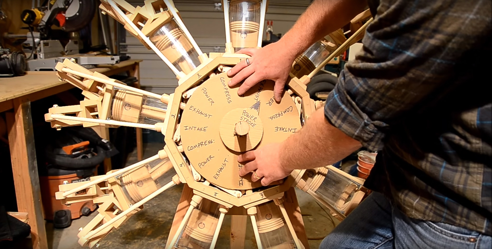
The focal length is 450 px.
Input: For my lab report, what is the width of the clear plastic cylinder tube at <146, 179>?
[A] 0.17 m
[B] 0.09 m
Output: B
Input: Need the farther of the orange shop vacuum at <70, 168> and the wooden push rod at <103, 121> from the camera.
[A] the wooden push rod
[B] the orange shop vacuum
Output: B
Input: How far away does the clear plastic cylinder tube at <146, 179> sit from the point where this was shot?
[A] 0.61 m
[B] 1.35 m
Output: B
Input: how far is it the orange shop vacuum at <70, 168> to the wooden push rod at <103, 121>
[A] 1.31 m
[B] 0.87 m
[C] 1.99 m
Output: B
